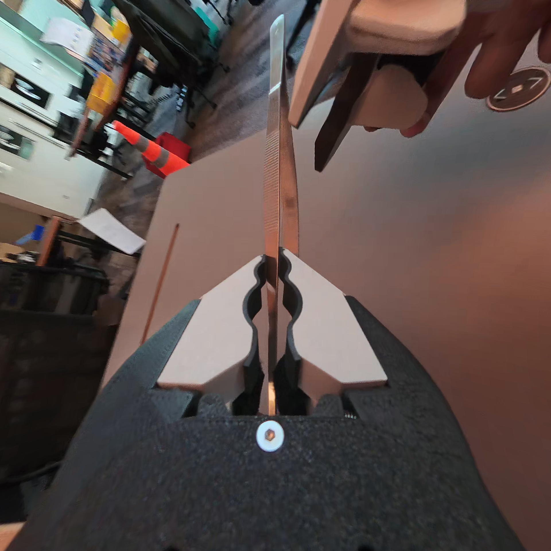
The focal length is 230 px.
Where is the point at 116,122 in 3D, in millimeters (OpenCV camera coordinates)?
(-848, -816, 1234)

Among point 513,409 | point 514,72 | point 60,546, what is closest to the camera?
point 60,546

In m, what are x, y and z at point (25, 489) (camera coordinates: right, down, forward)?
(-1.062, 0.910, 0.982)

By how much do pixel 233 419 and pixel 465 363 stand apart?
0.582 feet

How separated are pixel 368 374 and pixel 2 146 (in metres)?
7.397

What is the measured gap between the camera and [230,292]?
9.8cm

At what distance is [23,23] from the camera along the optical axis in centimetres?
429.2

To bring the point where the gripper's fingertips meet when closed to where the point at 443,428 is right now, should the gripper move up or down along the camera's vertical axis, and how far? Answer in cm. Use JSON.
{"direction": "down", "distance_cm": 5.1}

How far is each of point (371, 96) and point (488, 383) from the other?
194 millimetres

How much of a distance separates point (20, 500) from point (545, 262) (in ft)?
5.523

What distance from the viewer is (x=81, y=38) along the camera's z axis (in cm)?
213.2

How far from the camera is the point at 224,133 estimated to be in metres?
1.997

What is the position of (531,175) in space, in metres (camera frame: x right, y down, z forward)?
(0.177, -0.069, 0.160)

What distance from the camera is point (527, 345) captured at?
14.2 centimetres

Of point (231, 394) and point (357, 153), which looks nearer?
point (231, 394)

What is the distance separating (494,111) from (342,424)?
0.263m

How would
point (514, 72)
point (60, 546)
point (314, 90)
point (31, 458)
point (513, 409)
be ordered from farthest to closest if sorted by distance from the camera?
1. point (31, 458)
2. point (514, 72)
3. point (513, 409)
4. point (314, 90)
5. point (60, 546)

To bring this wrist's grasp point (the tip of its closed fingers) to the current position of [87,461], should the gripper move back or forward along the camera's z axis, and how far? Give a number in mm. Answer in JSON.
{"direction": "back", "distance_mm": 104}

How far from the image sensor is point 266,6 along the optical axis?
6.788ft

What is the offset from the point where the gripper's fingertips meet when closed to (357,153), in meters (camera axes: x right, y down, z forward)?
(0.091, -0.120, 0.103)

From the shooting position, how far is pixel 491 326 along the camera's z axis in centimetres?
15.5

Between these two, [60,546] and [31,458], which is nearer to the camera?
[60,546]

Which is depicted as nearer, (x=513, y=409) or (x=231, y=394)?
(x=231, y=394)

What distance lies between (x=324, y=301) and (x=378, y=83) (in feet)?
0.436

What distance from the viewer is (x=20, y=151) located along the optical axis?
467.0 centimetres

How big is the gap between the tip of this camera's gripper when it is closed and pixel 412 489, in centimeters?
12.5

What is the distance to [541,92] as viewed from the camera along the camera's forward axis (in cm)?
16.7
